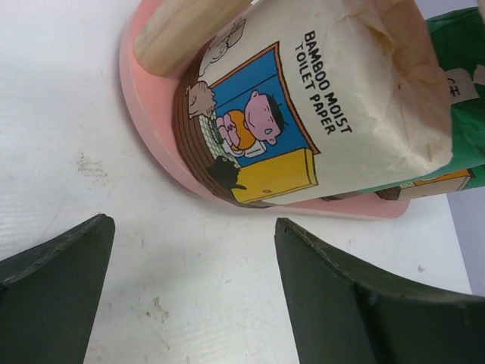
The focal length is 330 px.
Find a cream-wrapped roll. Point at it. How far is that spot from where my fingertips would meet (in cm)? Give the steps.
Where the fingertips would meet: pixel (192, 223), depth ~ 14.9 cm
Cream-wrapped roll: pixel (313, 101), depth ~ 13.0 cm
Ahead = object depth - fingertip depth = 13.0 - 14.9 = -1.9 cm
Right of the fingertips ~ 4.9 cm
Down from the fingertips ~ -5.0 cm
Total distance = sqrt(ahead**2 + right**2 + down**2) = sqrt((-1.9)**2 + 4.9**2 + (-5.0)**2) = 7.3 cm
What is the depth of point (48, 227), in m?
0.176
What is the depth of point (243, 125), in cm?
15.8
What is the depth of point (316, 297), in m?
0.093
